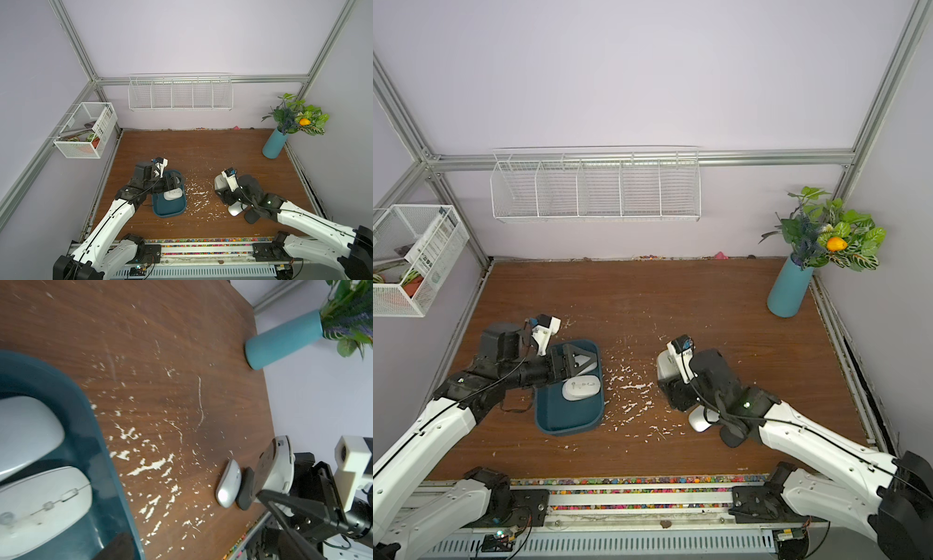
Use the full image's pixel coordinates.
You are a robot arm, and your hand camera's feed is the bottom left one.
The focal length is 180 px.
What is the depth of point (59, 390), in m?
0.166
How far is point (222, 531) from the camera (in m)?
0.392
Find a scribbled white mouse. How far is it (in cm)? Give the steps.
Pixel: (19, 516)
Edge pixels: (3, 485), (31, 551)
Size in the image = sqrt((31 - 3)**2 + (551 - 485)**2) = 72 px
True size ~ 5.6 cm
Distance from the camera = focal length * true size / size in the image = 180 * 5.6 / 72 = 14.0 cm
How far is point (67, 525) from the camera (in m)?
0.175
